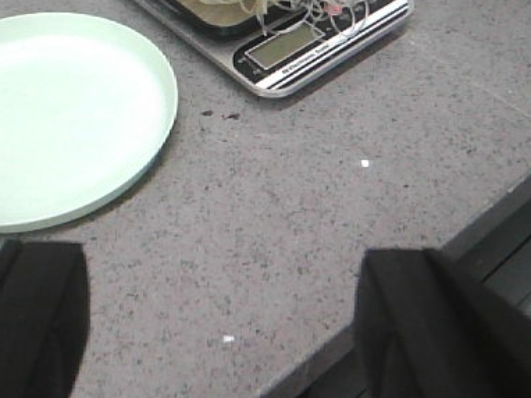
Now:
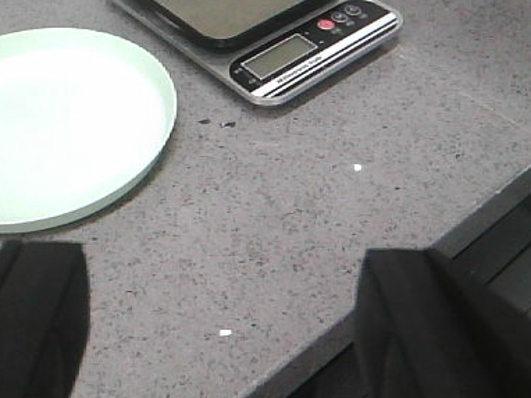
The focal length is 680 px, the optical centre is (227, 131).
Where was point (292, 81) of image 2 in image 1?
[298, 71]
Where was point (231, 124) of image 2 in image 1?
[234, 116]
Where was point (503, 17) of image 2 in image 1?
[518, 0]
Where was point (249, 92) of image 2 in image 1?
[253, 83]
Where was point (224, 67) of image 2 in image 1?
[227, 56]
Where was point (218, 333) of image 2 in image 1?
[221, 339]
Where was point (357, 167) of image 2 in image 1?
[365, 163]
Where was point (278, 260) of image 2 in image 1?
[283, 263]
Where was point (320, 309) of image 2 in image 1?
[326, 315]
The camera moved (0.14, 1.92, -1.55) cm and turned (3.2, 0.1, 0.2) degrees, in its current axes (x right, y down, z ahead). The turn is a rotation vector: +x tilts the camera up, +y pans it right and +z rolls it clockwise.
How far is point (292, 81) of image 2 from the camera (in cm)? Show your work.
In image 1: (298, 71)
Lens distortion: small
With the camera's turn undone = (298, 71) rotated by (-3.2, -0.1, -0.2) degrees = (296, 109)
Disparity in y = 109 - 81 = 28 px
Pixels from centre = 109 - 131 = -22 px
Depth = (focal length * move down - pixels from centre * move ahead) / disparity = (680 * 1.92 - (-22) * (-1.55)) / 28 = (1305.6 - 34.1) / 28 = 1271.5 / 28 = 45.4 cm
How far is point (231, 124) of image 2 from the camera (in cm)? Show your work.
In image 1: (234, 116)
Lens distortion: small
With the camera's turn undone = (234, 116) rotated by (-3.2, -0.1, -0.2) degrees = (233, 154)
Disparity in y = 154 - 124 = 30 px
Pixels from centre = 154 - 131 = 23 px
Depth = (focal length * move down - pixels from centre * move ahead) / disparity = (680 * 1.92 - 23 * (-1.55)) / 30 = (1305.6 - (-35.65)) / 30 = 1341.25 / 30 = 44.7 cm
